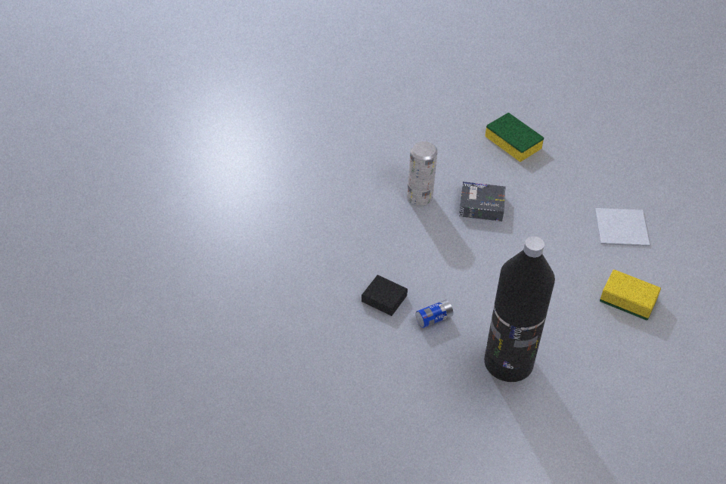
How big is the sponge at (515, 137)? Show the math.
Physical size ≈ 11.4 cm
Endpoints: (493, 121), (535, 152)
Size in the image = sqrt((535 - 493)^2 + (152 - 121)^2) = 52 px
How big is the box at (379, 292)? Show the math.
Physical size ≈ 7.0 cm
Endpoints: (367, 287), (401, 303)
Size in the image = sqrt((401 - 367)^2 + (303 - 287)^2) = 38 px
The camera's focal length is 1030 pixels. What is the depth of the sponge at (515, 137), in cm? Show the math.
Depth = focal length * physical size / size in the image = 1030 * 11.4 / 52 = 225.8 cm
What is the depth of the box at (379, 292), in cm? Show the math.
Depth = focal length * physical size / size in the image = 1030 * 7.0 / 38 = 189.7 cm
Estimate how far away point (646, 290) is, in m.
1.900
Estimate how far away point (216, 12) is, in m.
2.514
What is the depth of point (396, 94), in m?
2.318
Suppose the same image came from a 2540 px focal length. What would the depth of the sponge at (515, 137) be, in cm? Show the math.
Depth = focal length * physical size / size in the image = 2540 * 11.4 / 52 = 556.8 cm
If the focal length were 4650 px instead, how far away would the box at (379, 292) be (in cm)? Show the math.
Depth = focal length * physical size / size in the image = 4650 * 7.0 / 38 = 856.6 cm
